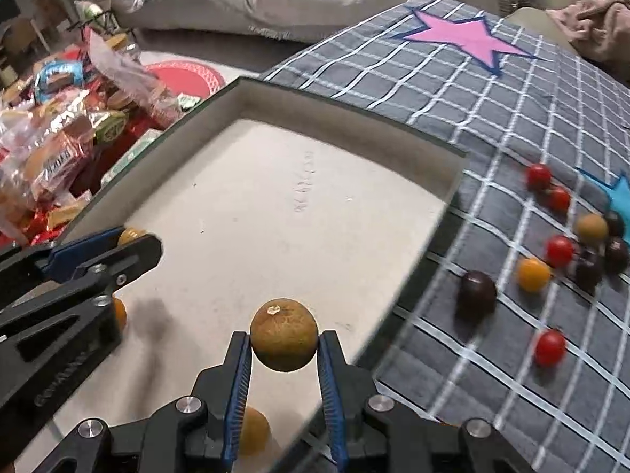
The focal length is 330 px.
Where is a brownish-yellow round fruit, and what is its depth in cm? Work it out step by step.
Location: (284, 331)
Edge pixels: (281, 372), (286, 298)
Size in pixels = √((286 - 281)² + (372 - 298)²) = 74 px
True size ≈ 2.7 cm
Depth = focal length · true size / size in pixels = 330 · 2.7 / 74 = 12.0 cm
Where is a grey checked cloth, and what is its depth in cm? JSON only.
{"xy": [531, 119], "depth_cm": 23.6}
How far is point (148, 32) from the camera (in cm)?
200.7
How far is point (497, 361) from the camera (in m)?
0.15
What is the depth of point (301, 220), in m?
0.21
